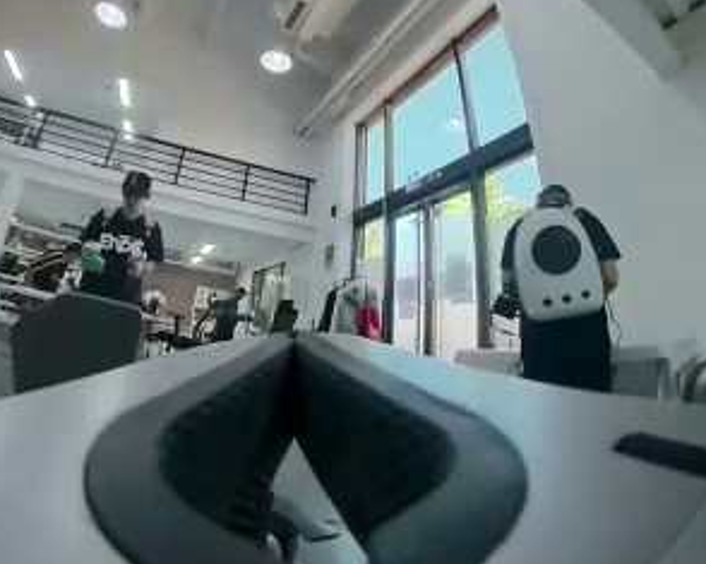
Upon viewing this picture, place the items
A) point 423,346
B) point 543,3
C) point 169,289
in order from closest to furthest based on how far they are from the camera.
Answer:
point 543,3 → point 423,346 → point 169,289

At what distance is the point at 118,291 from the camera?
6.465 feet

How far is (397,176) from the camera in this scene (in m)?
5.121

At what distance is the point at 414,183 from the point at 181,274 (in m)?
4.620

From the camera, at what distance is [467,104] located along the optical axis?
3.899 meters

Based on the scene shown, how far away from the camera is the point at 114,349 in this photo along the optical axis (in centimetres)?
106.5

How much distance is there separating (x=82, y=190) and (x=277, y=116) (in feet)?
12.662

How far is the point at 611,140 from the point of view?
2.314 m

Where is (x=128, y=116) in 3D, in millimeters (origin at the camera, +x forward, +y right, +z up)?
(5179, -4042, 2782)

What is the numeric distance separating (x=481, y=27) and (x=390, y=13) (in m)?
1.983

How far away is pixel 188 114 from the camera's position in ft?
17.855

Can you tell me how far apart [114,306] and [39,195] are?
590.3 centimetres

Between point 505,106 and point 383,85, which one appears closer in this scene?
point 505,106

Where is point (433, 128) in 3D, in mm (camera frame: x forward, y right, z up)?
(4513, 1133, 1978)

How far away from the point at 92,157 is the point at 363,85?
4940mm

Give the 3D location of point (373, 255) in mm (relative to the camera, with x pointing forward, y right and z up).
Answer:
(5540, 310, 386)

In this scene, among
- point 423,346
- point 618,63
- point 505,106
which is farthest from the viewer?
point 423,346

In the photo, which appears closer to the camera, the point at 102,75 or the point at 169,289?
the point at 102,75

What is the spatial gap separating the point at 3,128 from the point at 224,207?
4.251m

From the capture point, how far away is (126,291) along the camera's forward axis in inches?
78.78

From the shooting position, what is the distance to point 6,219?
4076 millimetres

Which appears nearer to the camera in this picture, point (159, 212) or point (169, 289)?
point (159, 212)

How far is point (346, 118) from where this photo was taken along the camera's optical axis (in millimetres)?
6028
